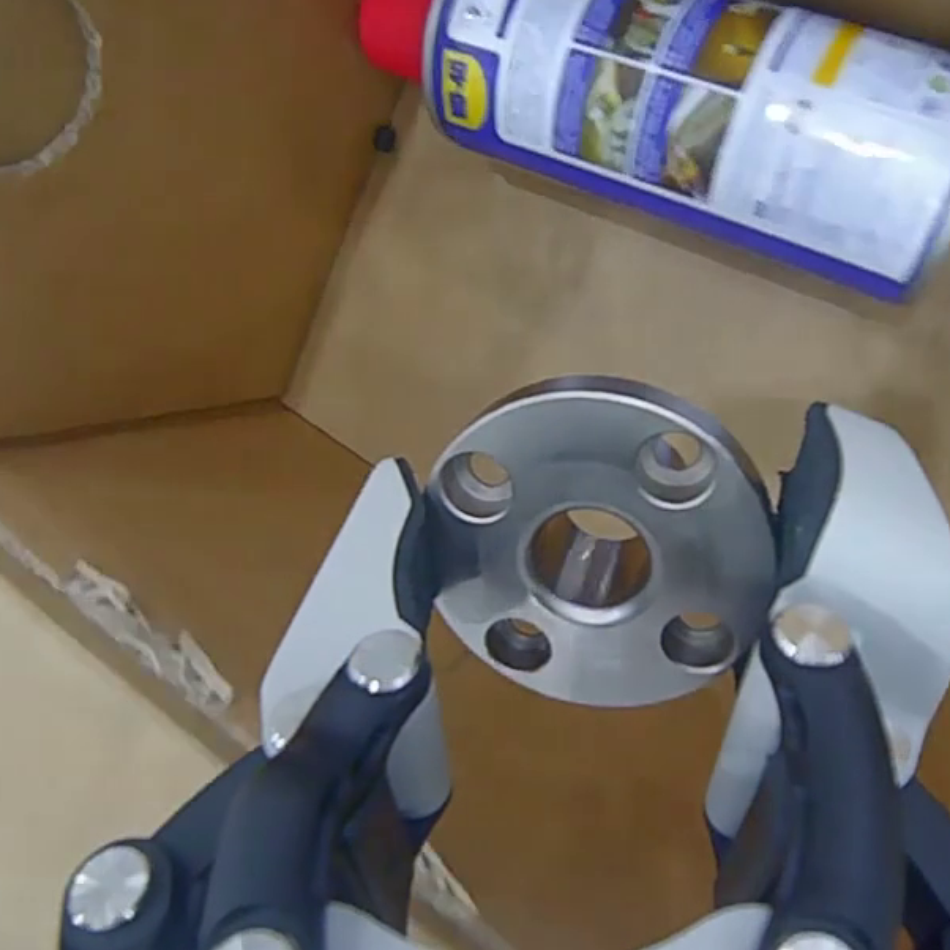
**Question:** How wide is the round metal flange at (668, 507) where the fingers would close on it?
**Answer:** 4.9 cm

**Question:** The red cap at (395, 10) — depth?
**Answer:** 23.9 cm

